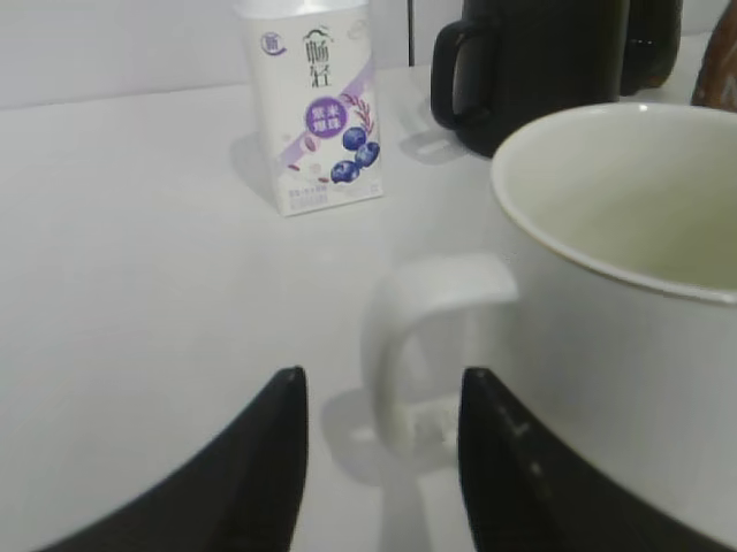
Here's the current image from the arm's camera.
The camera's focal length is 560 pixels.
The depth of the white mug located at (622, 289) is 10.1 centimetres.
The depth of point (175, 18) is 40.4 centimetres.
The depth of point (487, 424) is 9.3 centimetres.
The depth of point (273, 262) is 24.7 centimetres.
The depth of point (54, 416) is 18.6 centimetres.
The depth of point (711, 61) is 23.3 centimetres.
